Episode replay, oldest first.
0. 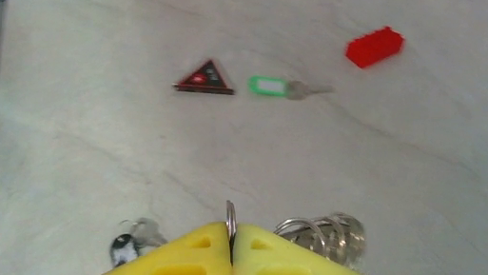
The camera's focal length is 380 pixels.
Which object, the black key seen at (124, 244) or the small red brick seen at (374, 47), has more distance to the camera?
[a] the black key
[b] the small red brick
b
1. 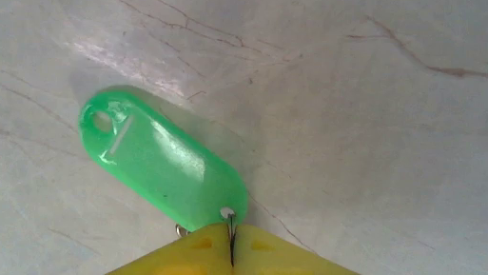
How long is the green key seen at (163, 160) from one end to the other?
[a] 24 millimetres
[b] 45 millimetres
b
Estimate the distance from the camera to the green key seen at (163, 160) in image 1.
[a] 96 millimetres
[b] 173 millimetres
a
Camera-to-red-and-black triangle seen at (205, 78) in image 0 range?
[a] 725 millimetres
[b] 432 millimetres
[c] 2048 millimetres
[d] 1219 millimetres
b
